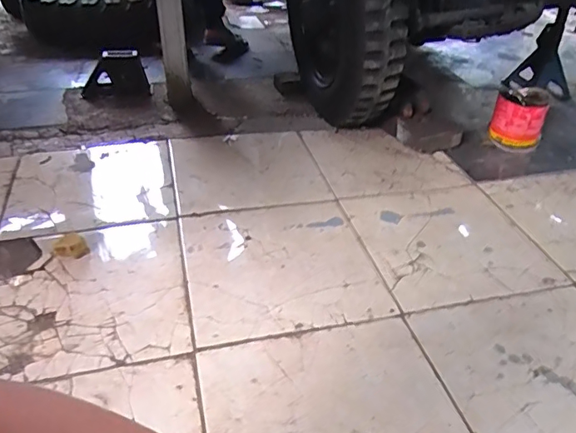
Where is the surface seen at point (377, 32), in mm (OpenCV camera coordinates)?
(219, -449, 1224)

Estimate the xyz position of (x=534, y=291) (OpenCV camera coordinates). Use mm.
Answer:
(517, 158, 1047)

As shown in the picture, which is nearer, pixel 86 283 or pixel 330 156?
pixel 86 283

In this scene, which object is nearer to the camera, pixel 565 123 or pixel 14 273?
pixel 14 273

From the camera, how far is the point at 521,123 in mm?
1486

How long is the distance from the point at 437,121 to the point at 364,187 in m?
0.412

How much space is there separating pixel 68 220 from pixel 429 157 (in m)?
1.011

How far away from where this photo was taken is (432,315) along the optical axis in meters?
0.974

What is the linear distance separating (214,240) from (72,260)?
0.305m

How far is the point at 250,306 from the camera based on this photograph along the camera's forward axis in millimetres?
975

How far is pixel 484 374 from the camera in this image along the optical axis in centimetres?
87.2

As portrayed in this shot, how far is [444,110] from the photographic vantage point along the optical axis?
1.717m

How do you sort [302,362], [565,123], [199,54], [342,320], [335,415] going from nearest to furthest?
[335,415]
[302,362]
[342,320]
[565,123]
[199,54]

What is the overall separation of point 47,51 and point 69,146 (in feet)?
2.743

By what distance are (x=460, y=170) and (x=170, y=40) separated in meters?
0.958

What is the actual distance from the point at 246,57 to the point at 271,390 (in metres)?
1.640

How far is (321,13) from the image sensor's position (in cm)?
142.9

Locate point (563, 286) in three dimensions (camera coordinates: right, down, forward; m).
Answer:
(0.586, 0.149, 1.062)

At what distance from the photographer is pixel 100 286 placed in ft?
3.302

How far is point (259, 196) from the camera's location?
4.259 feet

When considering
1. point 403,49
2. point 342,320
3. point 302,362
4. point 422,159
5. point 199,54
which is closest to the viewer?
point 302,362

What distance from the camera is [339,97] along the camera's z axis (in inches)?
59.16

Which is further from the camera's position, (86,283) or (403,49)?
(403,49)
